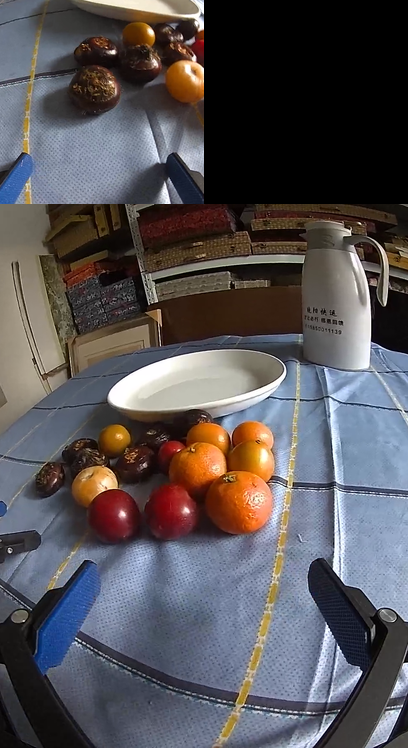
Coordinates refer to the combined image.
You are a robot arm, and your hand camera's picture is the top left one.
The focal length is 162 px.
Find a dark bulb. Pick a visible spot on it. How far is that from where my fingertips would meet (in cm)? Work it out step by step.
Where the fingertips would meet: at (98, 152), depth ≈ 13.1 cm
Dark bulb: at (93, 89), depth ≈ 12.1 cm
Ahead = object depth - fingertip depth = 12.1 - 13.1 = -1.0 cm
Right of the fingertips ≈ -0.4 cm
Down from the fingertips ≈ -5.0 cm
Total distance = sqrt(ahead^2 + right^2 + down^2) = sqrt((-1.0)^2 + (-0.4)^2 + (-5.0)^2) = 5.1 cm
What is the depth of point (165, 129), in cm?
12.6
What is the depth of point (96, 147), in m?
0.118
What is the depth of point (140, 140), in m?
0.121
